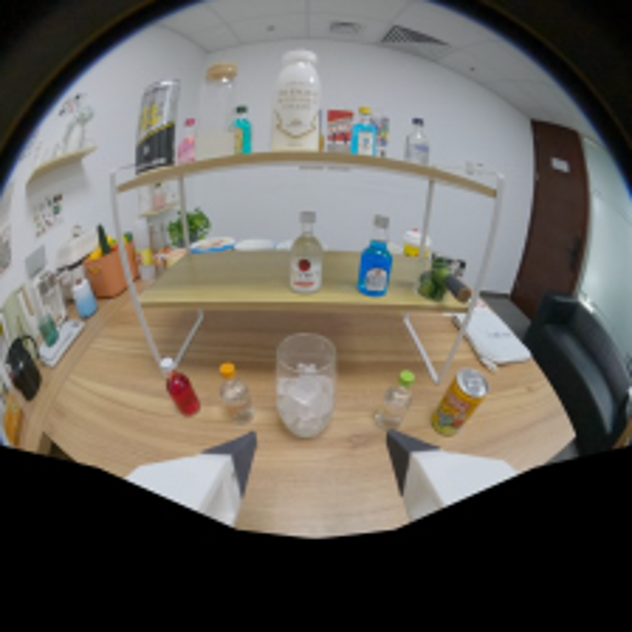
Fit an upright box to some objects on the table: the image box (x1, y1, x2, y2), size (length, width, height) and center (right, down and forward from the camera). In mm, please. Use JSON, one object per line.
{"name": "yellow beverage can", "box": [432, 370, 488, 437], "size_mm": [50, 48, 95], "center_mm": [194, 128, 283]}
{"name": "small red bottle", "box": [161, 358, 200, 415], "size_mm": [35, 25, 97], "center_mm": [-186, 104, 295]}
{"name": "glass with ice", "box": [276, 333, 336, 437], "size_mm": [66, 64, 132], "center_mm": [-12, 96, 286]}

